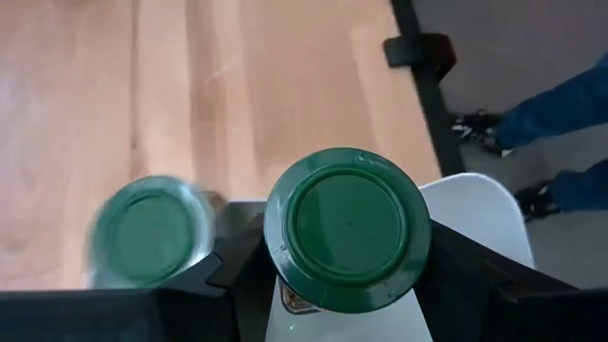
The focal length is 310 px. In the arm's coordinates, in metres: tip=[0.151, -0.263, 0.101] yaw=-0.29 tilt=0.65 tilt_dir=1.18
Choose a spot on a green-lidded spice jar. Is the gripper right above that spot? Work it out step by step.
Green-lidded spice jar: pixel (347, 226)
Going straight down, the gripper lands at: (335, 227)
Offset right in the picture ≈ -0.002 m
Offset up in the picture ≈ -0.004 m
Picture right, in the arm's axes = (cos(yaw), sin(yaw)) = (cos(-0.29), sin(-0.29)) = (0.958, -0.286)
Picture up, in the arm's axes = (-sin(yaw), cos(yaw)) = (0.286, 0.958)
Move = offset right × picture right + offset up × picture up = -0.002 × (0.958, -0.286) + (-0.004) × (0.286, 0.958) = (-0.003, -0.003) m
Target = tip + move = (0.151, -0.263) + (-0.003, -0.003) = (0.148, -0.266) m
Distance to move = √((-0.003)² + (-0.003)²) = 0.004 m
Lined up (within 0.02 m)? 0.004 < 0.02, so yes
